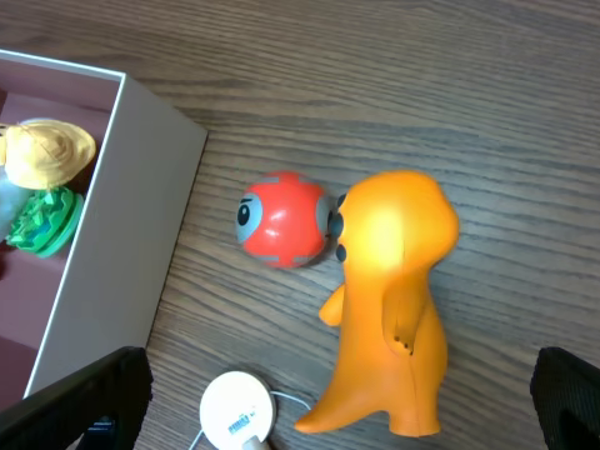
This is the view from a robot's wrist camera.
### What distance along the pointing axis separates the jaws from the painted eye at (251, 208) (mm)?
Roughly 139 mm.

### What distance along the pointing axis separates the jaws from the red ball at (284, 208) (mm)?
Roughly 137 mm.

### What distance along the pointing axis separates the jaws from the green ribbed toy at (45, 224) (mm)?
Roughly 172 mm.

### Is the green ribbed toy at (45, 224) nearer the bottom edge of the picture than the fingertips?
No.

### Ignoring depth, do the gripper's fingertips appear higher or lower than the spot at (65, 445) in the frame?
Higher.

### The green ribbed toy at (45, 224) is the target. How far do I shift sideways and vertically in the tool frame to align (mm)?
196 mm to the left / 42 mm down.

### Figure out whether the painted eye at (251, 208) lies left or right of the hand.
Left.

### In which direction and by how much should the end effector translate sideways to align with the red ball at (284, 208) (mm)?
29 mm to the left.

